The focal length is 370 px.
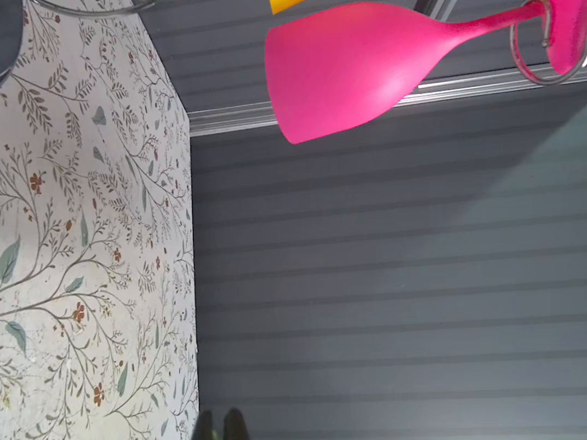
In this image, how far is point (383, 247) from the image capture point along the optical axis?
795 millimetres

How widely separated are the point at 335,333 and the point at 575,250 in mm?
461

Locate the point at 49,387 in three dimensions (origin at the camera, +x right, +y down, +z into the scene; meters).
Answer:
(-0.171, 0.111, 0.231)

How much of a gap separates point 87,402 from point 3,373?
0.106 metres

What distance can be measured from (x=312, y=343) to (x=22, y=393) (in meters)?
0.594

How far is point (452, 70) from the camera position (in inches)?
33.44

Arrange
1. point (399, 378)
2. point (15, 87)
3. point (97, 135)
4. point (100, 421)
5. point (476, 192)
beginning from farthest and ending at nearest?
point (476, 192) → point (399, 378) → point (97, 135) → point (100, 421) → point (15, 87)

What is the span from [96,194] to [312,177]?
1.825 ft

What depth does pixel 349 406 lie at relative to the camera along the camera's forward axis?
723 mm

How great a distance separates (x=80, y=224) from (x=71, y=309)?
6.8cm

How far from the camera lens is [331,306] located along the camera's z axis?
2.509 ft

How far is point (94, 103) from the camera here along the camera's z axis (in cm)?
33.3

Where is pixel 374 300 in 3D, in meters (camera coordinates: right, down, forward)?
(0.150, 0.148, 0.770)

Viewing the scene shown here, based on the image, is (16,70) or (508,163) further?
(508,163)

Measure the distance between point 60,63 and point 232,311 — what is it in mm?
569

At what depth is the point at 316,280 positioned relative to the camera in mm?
776

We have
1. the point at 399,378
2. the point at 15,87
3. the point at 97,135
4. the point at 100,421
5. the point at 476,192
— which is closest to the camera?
the point at 15,87

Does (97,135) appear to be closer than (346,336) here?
Yes

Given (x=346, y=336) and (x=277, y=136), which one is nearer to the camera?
(x=346, y=336)

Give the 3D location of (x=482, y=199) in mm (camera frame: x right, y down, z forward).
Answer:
(360, -38, 823)

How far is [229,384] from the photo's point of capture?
723 millimetres

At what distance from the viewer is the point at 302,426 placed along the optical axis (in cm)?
71.1

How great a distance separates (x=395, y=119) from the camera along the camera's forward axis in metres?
0.863
